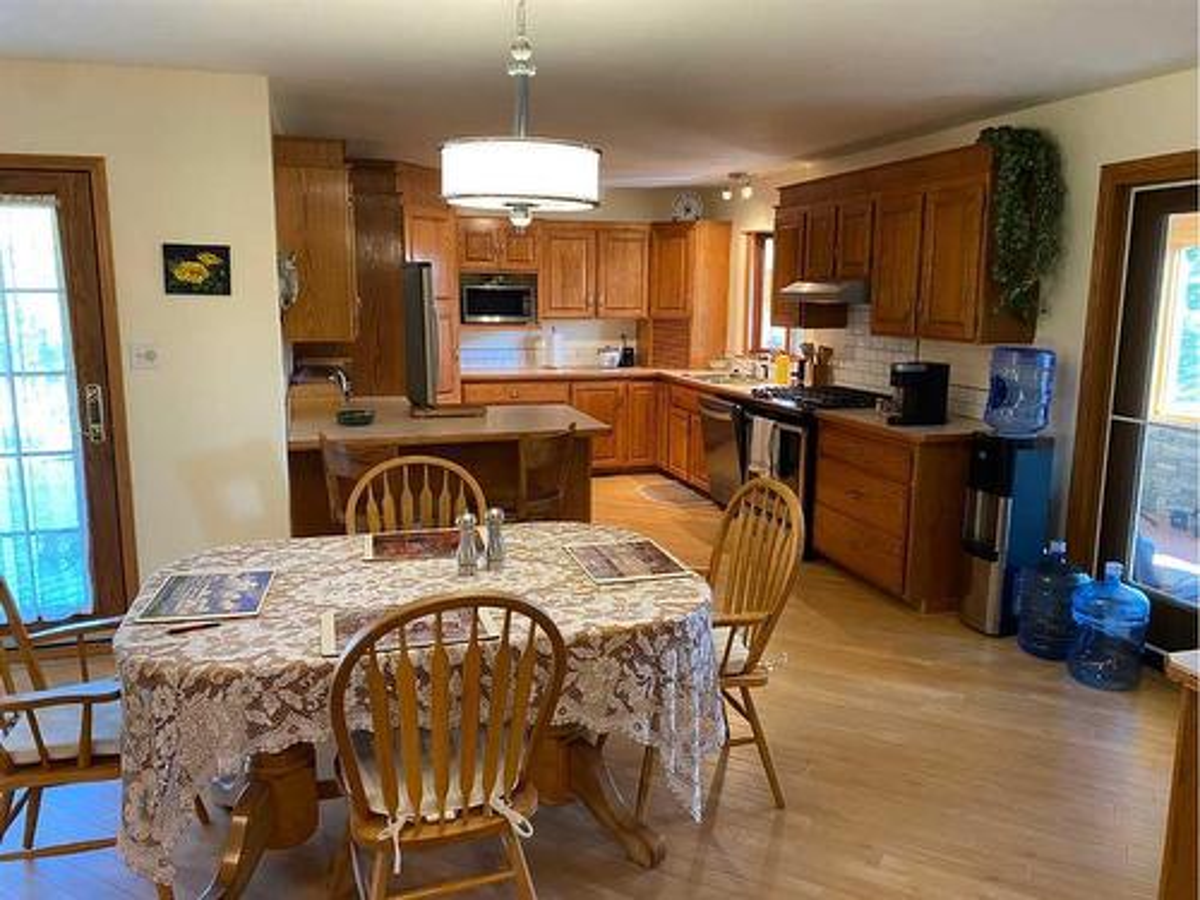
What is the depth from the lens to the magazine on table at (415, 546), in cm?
267.6
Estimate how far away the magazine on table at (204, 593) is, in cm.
223.8
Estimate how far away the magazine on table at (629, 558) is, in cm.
251.4
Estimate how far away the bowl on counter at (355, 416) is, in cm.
418.8
